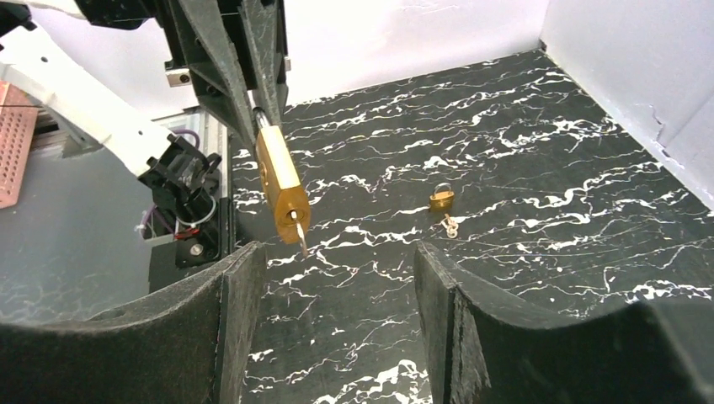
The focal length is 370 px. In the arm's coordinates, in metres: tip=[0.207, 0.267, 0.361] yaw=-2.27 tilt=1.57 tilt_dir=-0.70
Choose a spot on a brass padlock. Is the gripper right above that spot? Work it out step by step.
Brass padlock: pixel (442, 198)
Where the gripper would land: below the image
Gap right in the image ≈ 0.114 m
Gap up in the image ≈ 0.280 m
Image right, in the arm's axes = (cos(yaw), sin(yaw)) = (cos(-2.27), sin(-2.27)) = (-0.644, -0.765)
Image up, in the arm's axes = (-sin(yaw), cos(yaw)) = (0.765, -0.644)
Move = gap right · image right + gap up · image up = 0.114 · (-0.644, -0.765) + 0.280 · (0.765, -0.644) = (0.141, -0.268) m
Goal = tip + move = (0.207, 0.267) + (0.141, -0.268) = (0.348, -0.001) m
Length of the move = √(0.141² + (-0.268)²) = 0.303 m
Lined up (within 0.02 m)? 0.303 ≥ 0.02, so no
